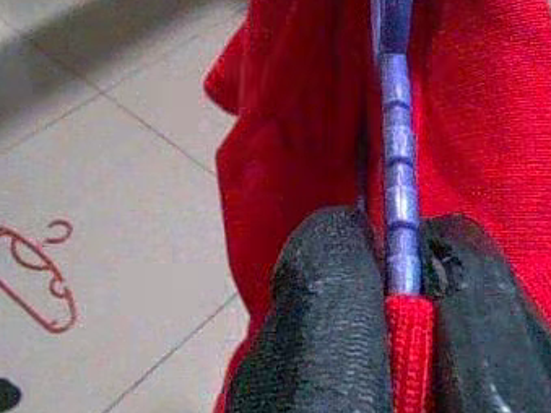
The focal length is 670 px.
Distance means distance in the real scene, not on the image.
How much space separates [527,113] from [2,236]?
1089 mm

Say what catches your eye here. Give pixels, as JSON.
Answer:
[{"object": "red hanger", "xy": [12, 267]}]

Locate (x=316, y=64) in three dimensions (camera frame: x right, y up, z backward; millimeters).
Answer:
(9, 30, -140)

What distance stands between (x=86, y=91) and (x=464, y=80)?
1.265 meters

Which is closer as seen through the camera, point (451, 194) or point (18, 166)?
point (451, 194)

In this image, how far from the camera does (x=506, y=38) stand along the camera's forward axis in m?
0.107

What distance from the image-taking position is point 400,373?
67mm

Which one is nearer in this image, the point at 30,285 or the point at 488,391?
the point at 488,391

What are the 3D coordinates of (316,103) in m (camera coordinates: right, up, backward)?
(0.009, 0.023, -0.145)

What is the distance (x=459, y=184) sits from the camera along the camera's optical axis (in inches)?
4.67

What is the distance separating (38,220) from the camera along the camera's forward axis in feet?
3.637

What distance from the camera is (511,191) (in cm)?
11.3

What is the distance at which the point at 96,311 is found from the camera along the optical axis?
101.5cm

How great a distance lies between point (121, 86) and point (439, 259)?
4.252 feet

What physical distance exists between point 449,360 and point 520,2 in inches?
2.71

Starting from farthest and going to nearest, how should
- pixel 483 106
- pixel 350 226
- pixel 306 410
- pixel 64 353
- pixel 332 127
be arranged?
1. pixel 64 353
2. pixel 332 127
3. pixel 483 106
4. pixel 350 226
5. pixel 306 410

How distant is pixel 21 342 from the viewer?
3.233 feet

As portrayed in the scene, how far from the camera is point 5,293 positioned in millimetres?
1029
